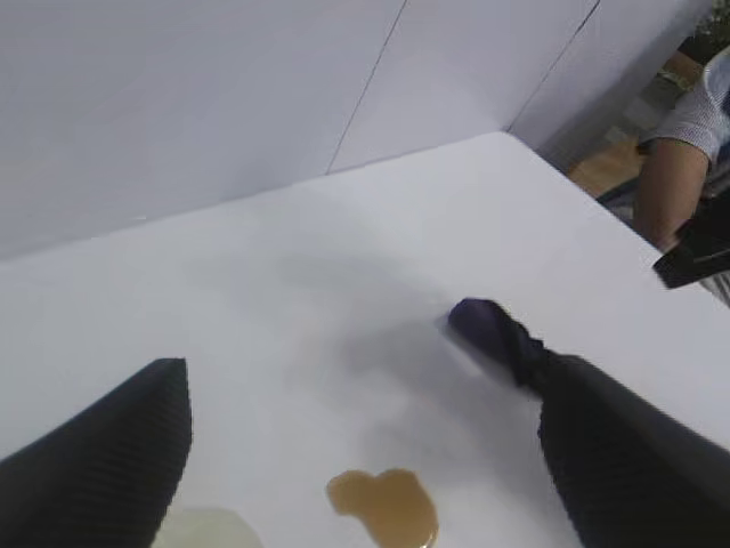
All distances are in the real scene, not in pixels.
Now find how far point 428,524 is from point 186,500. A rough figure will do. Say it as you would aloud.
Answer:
sixteen centimetres
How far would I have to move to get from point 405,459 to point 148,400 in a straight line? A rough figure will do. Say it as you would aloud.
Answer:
thirty-five centimetres
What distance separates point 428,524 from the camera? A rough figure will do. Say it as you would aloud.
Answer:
forty centimetres
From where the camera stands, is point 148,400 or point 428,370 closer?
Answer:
point 148,400
